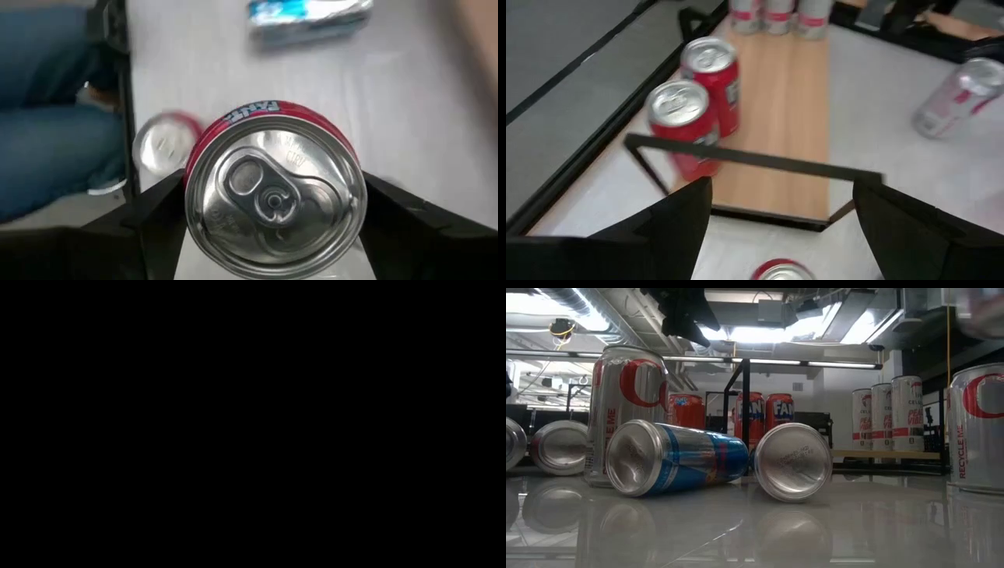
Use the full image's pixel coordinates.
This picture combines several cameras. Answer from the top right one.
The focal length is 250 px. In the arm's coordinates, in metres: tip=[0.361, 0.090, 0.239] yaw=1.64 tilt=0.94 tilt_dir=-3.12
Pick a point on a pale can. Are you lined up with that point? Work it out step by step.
Pale can: at (959, 95)
Where the gripper would land if lowered vertically: (754, 266)
Gap right in the picture: about 0.281 m
Gap up in the picture: about 0.204 m
Picture right, in the arm's axes = (cos(yaw), sin(yaw)) = (cos(1.64), sin(1.64)) = (-0.069, 0.998)
Picture up, in the arm's axes = (-sin(yaw), cos(yaw)) = (-0.998, -0.069)
Move = gap right * picture right + gap up * picture up = 0.281 * (-0.069, 0.998) + 0.204 * (-0.998, -0.069) = (-0.223, 0.266) m
Goal = tip + move = (0.361, 0.090) + (-0.223, 0.266) = (0.138, 0.356) m
Distance to move = sqrt((-0.223)^2 + 0.266^2) = 0.347 m
Lined up (within 0.02 m)? 0.347 >= 0.02, so no
